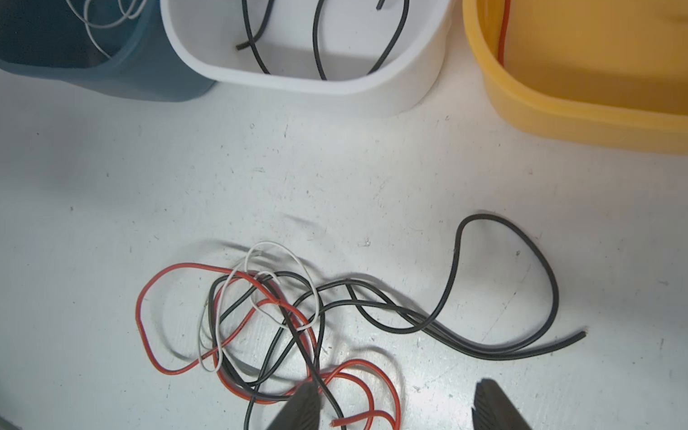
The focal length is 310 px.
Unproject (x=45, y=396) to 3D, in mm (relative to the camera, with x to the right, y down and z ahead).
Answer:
(-266, 154, 310)

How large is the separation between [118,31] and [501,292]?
0.380 meters

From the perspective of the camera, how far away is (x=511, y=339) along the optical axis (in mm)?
161

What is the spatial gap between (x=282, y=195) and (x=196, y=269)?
91mm

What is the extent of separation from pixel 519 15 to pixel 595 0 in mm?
41

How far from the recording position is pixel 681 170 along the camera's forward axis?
5.38 inches

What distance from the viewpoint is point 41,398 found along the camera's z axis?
0.312m

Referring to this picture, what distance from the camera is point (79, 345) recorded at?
0.298 metres

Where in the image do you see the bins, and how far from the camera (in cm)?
(309, 84), 15.4 cm

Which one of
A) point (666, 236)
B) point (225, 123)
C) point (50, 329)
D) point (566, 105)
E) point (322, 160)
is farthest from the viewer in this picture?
point (50, 329)

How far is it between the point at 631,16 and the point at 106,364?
445 mm

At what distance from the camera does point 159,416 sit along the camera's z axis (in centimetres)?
25.8

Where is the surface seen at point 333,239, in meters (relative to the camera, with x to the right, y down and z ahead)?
(-0.005, 0.016, 0.214)

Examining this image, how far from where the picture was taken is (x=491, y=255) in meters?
0.172

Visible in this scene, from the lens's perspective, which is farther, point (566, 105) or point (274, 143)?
point (274, 143)

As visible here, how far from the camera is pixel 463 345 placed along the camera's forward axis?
171 millimetres

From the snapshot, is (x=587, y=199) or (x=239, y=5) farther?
(x=239, y=5)

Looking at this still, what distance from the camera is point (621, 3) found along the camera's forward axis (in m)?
0.158
